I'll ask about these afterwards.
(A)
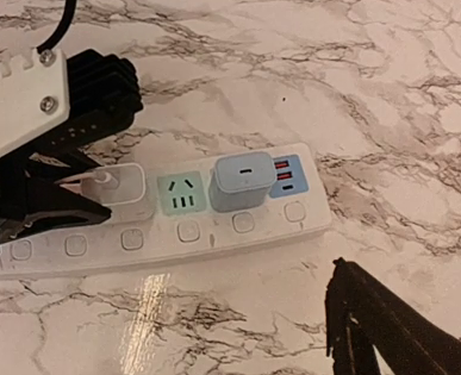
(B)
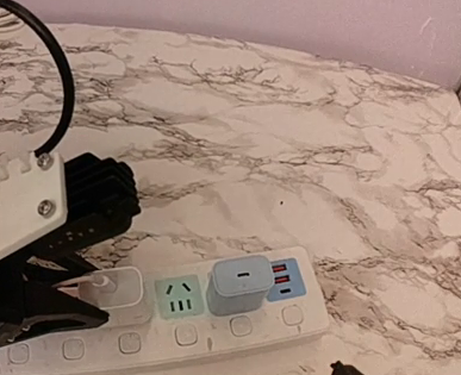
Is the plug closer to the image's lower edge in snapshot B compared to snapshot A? yes
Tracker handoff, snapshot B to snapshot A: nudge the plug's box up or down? up
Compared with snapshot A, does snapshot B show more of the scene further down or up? up
